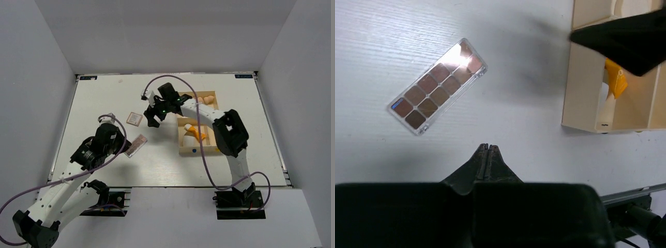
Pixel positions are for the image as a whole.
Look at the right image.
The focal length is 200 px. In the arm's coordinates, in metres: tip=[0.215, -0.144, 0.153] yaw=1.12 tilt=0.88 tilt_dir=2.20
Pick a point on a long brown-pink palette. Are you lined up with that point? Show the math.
Long brown-pink palette: at (439, 93)
Spot straight below the gripper: (441, 126)
Offset right in the image ≈ -0.003 m
Offset up in the image ≈ 0.044 m
Image right, in the arm's axes = (cos(yaw), sin(yaw)) = (cos(1.12), sin(1.12)) = (0.436, 0.900)
Image up, in the arm's axes = (-sin(yaw), cos(yaw)) = (-0.900, 0.436)
Move = offset right × image right + offset up × image up = -0.003 × (0.436, 0.900) + 0.044 × (-0.900, 0.436) = (-0.041, 0.016) m
Target = tip + move = (0.215, -0.144) + (-0.041, 0.016) = (0.174, -0.128) m
Length of the move = √((-0.041)² + 0.016²) = 0.044 m
Lined up (within 0.02 m)? 0.044 ≥ 0.02, so no
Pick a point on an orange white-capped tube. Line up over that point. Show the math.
Orange white-capped tube: at (615, 83)
Spot straight below the gripper: (441, 126)
Offset right in the image ≈ 0.309 m
Offset up in the image ≈ 0.065 m
Image right, in the arm's axes = (cos(yaw), sin(yaw)) = (cos(1.12), sin(1.12)) = (0.436, 0.900)
Image up, in the arm's axes = (-sin(yaw), cos(yaw)) = (-0.900, 0.436)
Move = offset right × image right + offset up × image up = 0.309 × (0.436, 0.900) + 0.065 × (-0.900, 0.436) = (0.076, 0.306) m
Target = tip + move = (0.215, -0.144) + (0.076, 0.306) = (0.291, 0.162) m
Length of the move = √(0.076² + 0.306²) = 0.315 m
Lined up to begin with (within 0.02 m)? 0.315 ≥ 0.02, so no
